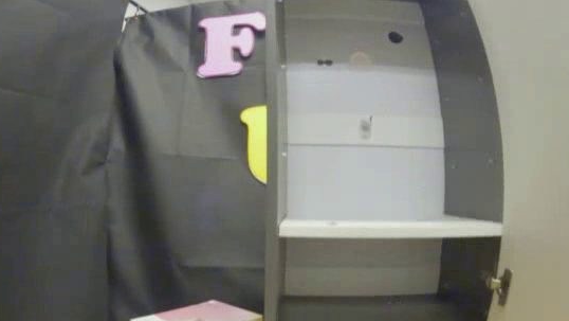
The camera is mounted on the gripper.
Q: What's the range from the camera to the spot at pixel (200, 122)?
a: 229.8 cm
b: 56.5 cm
c: 113.9 cm
A: c
Q: What's the straight distance from the spot at pixel (201, 45) over to the spot at pixel (481, 84)?
a: 214.7 cm
b: 106.8 cm
A: b
Q: Which is closer: the spot at pixel (427, 16), the spot at pixel (77, 283)?
a: the spot at pixel (77, 283)
b: the spot at pixel (427, 16)
A: b
Q: The spot at pixel (481, 84) is how far from the camera?
a: 101.6 cm
b: 195.4 cm
c: 52.8 cm
A: c
Q: Judging from the image, how far is the spot at pixel (98, 286) from the spot at pixel (427, 16)?
a: 135.2 cm
b: 65.4 cm
A: a
Q: Check: the spot at pixel (356, 309) nearer than 70 cm to camera?
a: Yes
b: No
A: a
